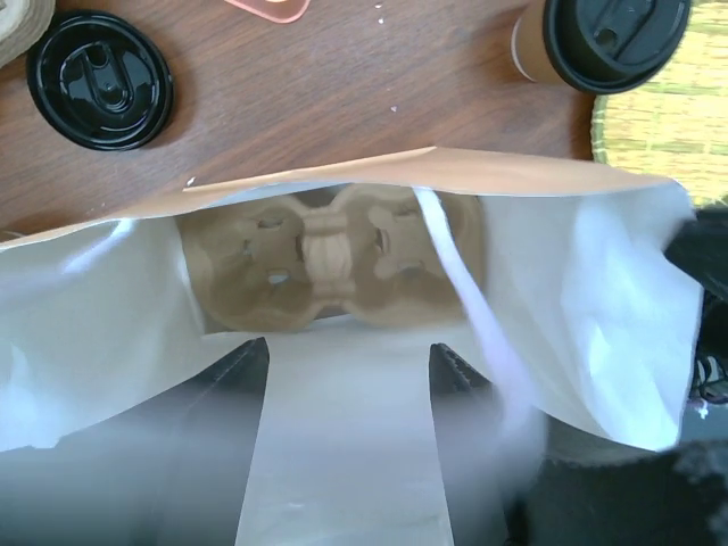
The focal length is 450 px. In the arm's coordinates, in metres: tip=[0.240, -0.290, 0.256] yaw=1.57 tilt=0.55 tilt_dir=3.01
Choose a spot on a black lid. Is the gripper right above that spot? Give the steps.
Black lid: pixel (99, 80)
Going straight down, the gripper lands at: (335, 223)
Gap right in the picture ≈ -0.165 m
Gap up in the picture ≈ 0.109 m
Picture right, in the arm's axes = (cos(yaw), sin(yaw)) = (cos(1.57), sin(1.57)) = (0.001, 1.000)
Picture up, in the arm's axes = (-sin(yaw), cos(yaw)) = (-1.000, 0.001)
Move = gap right * picture right + gap up * picture up = -0.165 * (0.001, 1.000) + 0.109 * (-1.000, 0.001) = (-0.109, -0.165) m
New position = tip + move = (0.240, -0.290) + (-0.109, -0.165) = (0.131, -0.455) m
Distance to move = sqrt((-0.109)^2 + (-0.165)^2) = 0.198 m
Lined up (within 0.02 m)? 0.198 >= 0.02, so no
